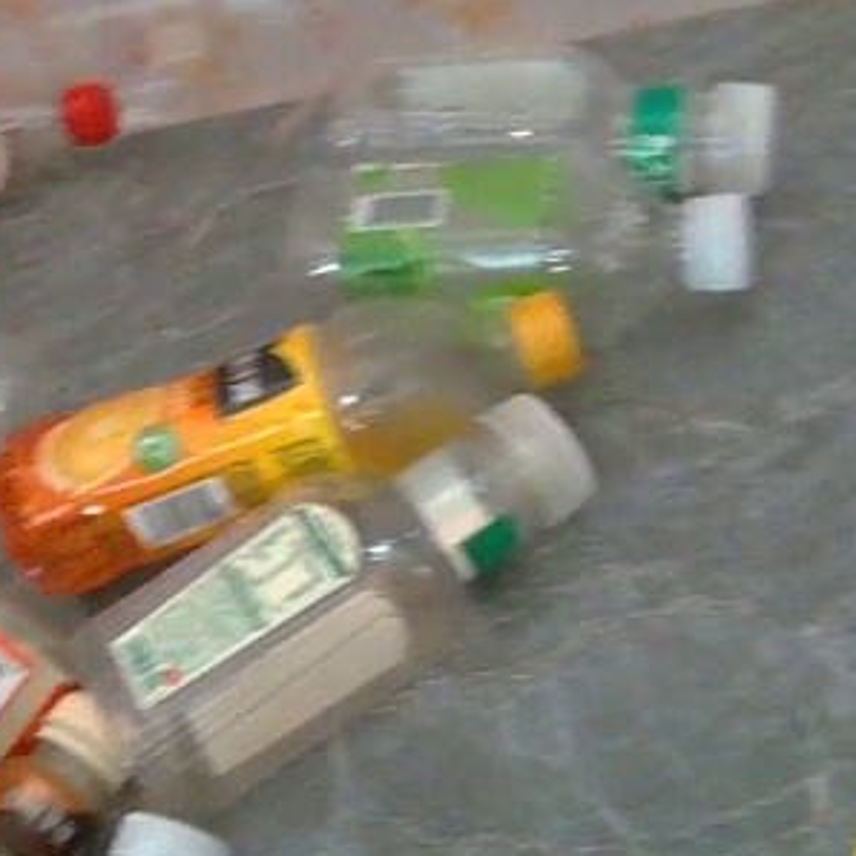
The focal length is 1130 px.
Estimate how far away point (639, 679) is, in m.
0.33
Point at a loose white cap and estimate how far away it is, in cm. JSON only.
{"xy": [713, 242], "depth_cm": 36.6}
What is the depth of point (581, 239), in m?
0.37
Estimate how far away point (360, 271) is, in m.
0.40
